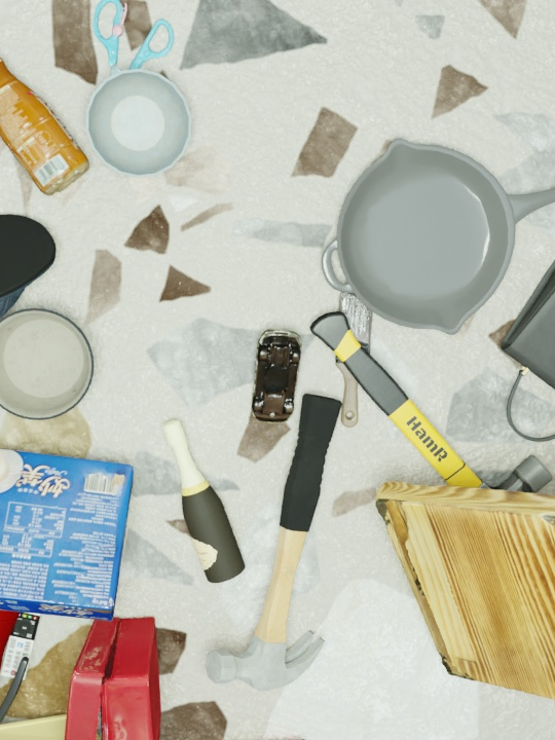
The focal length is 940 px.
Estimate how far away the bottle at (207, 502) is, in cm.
103.6
